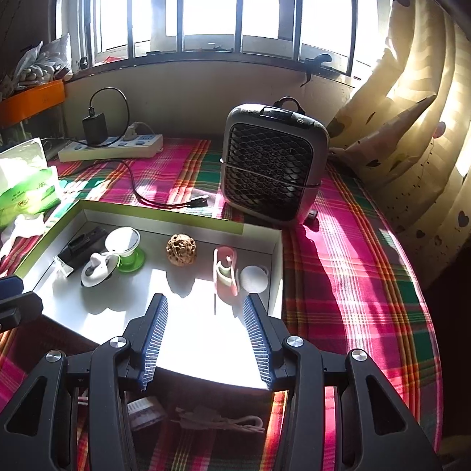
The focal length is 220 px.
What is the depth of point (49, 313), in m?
0.17
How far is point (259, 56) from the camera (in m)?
0.36
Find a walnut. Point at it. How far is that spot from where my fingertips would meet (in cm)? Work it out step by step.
Where the fingertips would meet: pixel (205, 304), depth ≈ 12.9 cm
Walnut: pixel (181, 250), depth ≈ 20.2 cm
Forward = object depth - fingertip depth = 20.2 - 12.9 = 7.3 cm
Right of the fingertips ≈ -2.1 cm
Down from the fingertips ≈ -3.0 cm
Straight-line distance = √(forward² + right² + down²) = √(7.3² + (-2.1)² + (-3.0)²) = 8.2 cm
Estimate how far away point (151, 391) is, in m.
0.14
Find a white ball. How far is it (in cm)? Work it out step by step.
Location: (253, 278)
Edges: (239, 279), (268, 279)
Apparent span = 268 - 239 = 29 px
Physical span ≈ 2.5 cm
Distance = focal length · physical span / apparent span = 220 · 2.5 / 29 = 19.0 cm
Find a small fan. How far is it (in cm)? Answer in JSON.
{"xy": [272, 163], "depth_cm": 21.0}
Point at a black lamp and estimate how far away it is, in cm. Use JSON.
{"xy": [82, 246], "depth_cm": 20.9}
